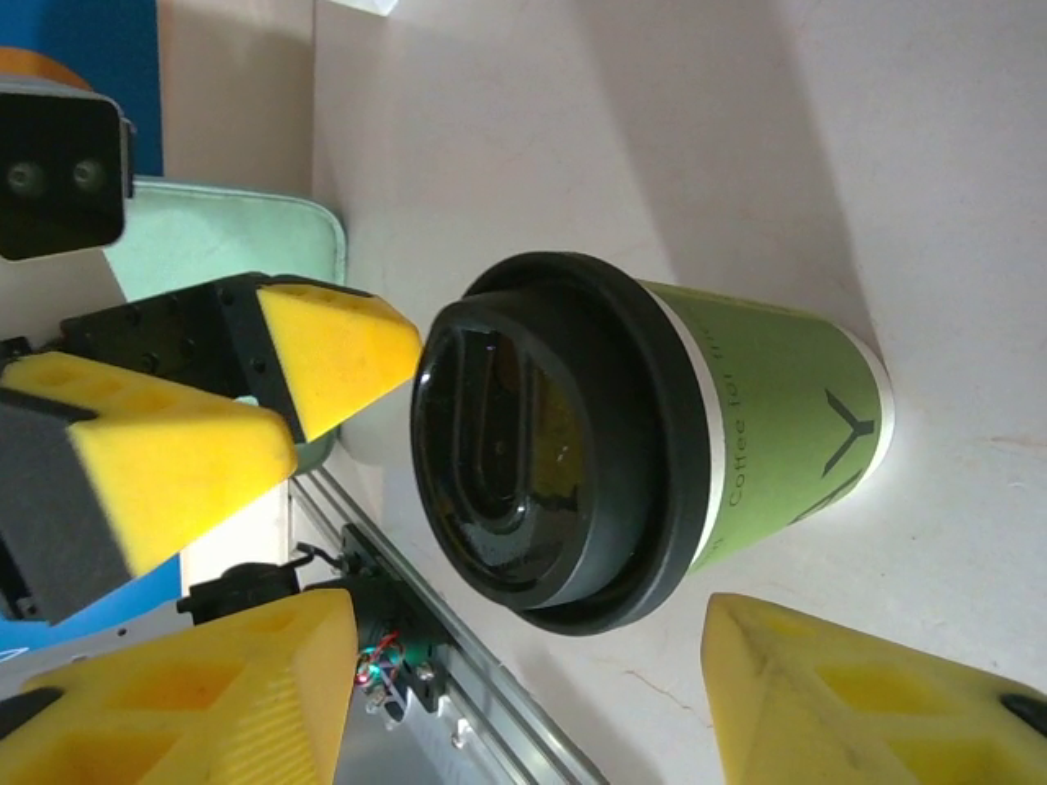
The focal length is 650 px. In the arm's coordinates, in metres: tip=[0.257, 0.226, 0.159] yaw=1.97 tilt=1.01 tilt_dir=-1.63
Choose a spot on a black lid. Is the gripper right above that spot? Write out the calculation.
Black lid: at (561, 437)
Going straight down, the gripper lands at: (964, 491)
Offset right in the picture ≈ -0.026 m
Offset up in the picture ≈ 0.022 m
Picture right, in the arm's axes = (cos(yaw), sin(yaw)) = (cos(1.97), sin(1.97)) = (-0.389, 0.921)
Picture up, in the arm's axes = (-sin(yaw), cos(yaw)) = (-0.921, -0.389)
Move = offset right × picture right + offset up × picture up = -0.026 × (-0.389, 0.921) + 0.022 × (-0.921, -0.389) = (-0.010, -0.033) m
Goal = tip + move = (0.257, 0.226) + (-0.010, -0.033) = (0.247, 0.193) m
Distance to move = √((-0.010)² + (-0.033)²) = 0.034 m
Lined up (within 0.02 m)? 0.034 ≥ 0.02, so no
